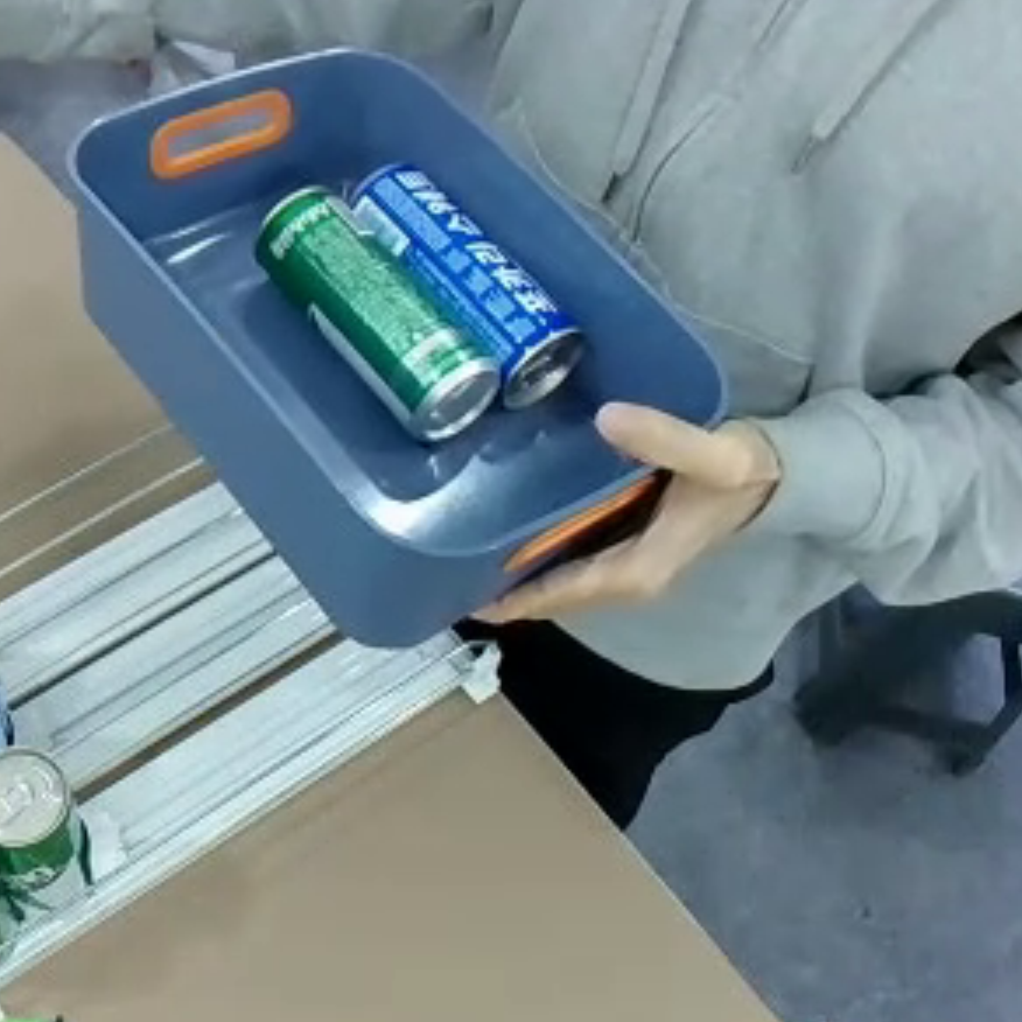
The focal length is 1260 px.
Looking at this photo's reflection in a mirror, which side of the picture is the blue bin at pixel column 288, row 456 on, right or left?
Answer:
Right.
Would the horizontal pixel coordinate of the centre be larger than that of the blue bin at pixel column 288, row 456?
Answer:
Yes.
